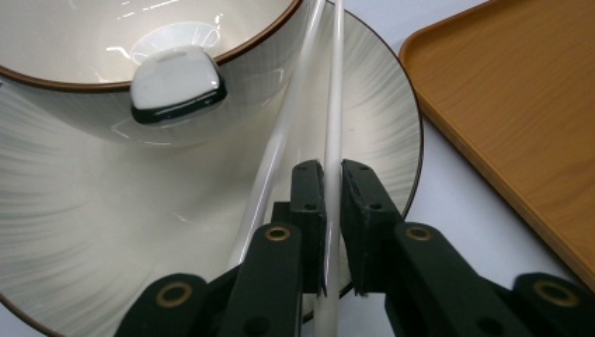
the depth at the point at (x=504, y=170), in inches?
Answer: 5.7
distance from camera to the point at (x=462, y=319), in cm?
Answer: 4.7
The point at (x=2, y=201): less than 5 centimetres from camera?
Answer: no
